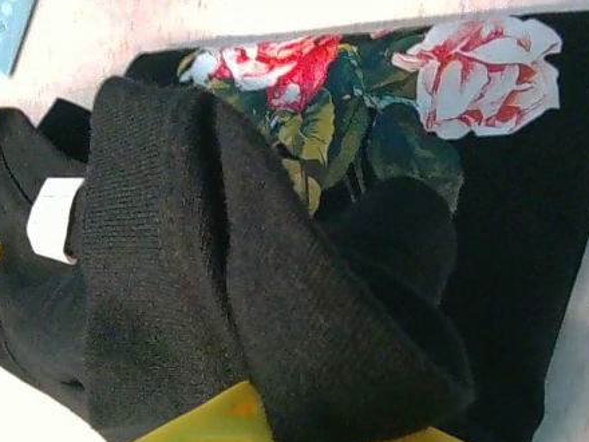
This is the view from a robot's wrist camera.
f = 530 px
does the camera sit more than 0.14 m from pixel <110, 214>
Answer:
No
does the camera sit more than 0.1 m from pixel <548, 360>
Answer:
Yes
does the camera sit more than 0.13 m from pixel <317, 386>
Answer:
No
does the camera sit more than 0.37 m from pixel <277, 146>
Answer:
No
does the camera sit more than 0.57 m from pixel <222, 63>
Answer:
No
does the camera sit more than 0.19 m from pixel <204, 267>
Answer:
No
